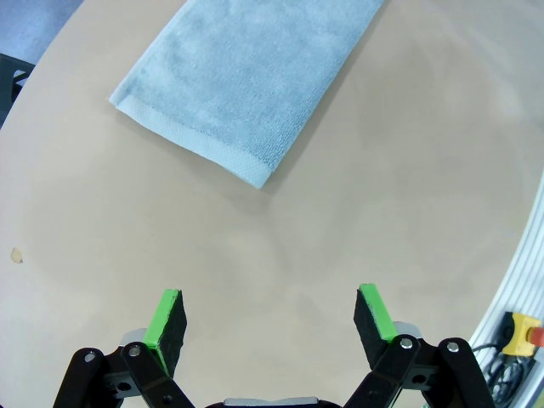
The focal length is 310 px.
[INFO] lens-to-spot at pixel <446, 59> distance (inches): 11
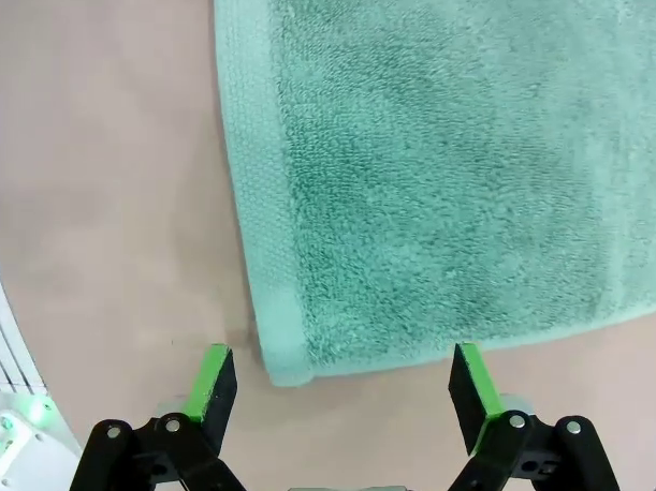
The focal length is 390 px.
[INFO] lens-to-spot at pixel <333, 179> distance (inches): 5
